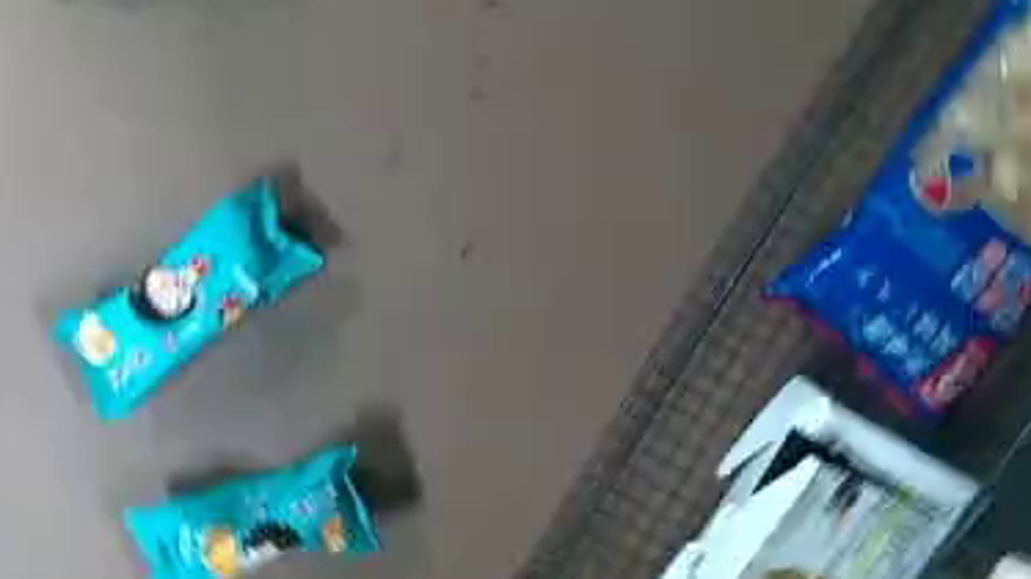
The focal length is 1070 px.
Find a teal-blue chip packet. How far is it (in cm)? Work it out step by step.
Pixel: (205, 539)
Edge pixels: (145, 556), (360, 497)
Size in the image = sqrt((360 - 145)**2 + (556 - 497)**2) = 223 px
Actual size ~ 11.0 cm
Distance from the camera = focal length * actual size / size in the image = 1070 * 11.0 / 223 = 52.8 cm
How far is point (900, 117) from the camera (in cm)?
50.6
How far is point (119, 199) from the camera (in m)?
0.524
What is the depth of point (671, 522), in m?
0.546
